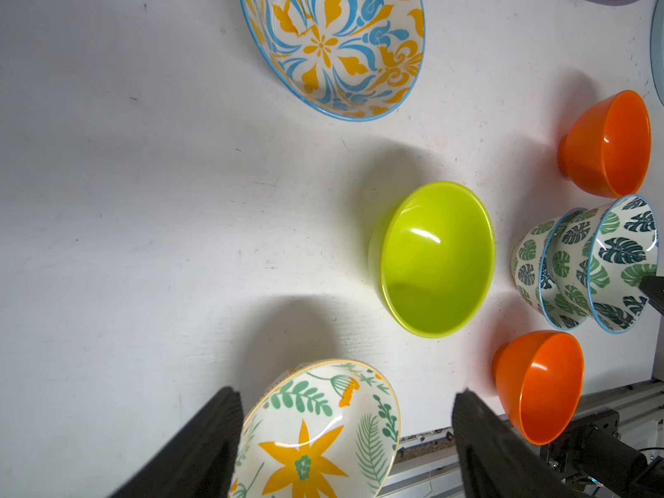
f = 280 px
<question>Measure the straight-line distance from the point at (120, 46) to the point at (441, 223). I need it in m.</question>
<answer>The estimated distance from the point at (441, 223) to the point at (120, 46) is 0.248 metres.</answer>
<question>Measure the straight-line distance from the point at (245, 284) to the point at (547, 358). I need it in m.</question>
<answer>The estimated distance from the point at (547, 358) to the point at (245, 284) is 0.341 metres.</answer>
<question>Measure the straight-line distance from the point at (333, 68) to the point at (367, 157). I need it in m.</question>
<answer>The estimated distance from the point at (367, 157) to the point at (333, 68) is 0.069 metres.</answer>
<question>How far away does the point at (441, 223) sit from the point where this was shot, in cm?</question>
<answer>The point at (441, 223) is at a depth of 23.7 centimetres.</answer>
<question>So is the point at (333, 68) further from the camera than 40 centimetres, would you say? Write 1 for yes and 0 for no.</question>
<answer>0</answer>
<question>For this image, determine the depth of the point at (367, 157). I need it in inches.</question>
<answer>Along the camera's viewing axis, the point at (367, 157) is 9.4 inches out.</answer>
